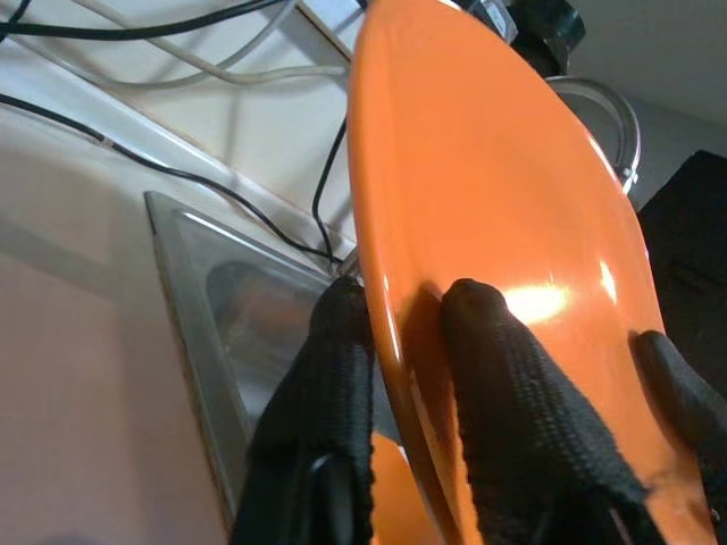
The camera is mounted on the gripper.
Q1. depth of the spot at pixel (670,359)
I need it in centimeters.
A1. 22.3 centimeters from the camera.

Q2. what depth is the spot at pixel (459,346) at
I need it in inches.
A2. 3.2 inches from the camera.

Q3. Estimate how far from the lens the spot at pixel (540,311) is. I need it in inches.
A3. Estimated at 6.2 inches.

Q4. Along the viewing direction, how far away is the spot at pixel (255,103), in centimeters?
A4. Roughly 46.4 centimeters from the viewpoint.

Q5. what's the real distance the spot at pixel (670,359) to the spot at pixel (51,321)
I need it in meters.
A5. About 0.294 meters.

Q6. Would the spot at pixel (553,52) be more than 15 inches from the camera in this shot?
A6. yes

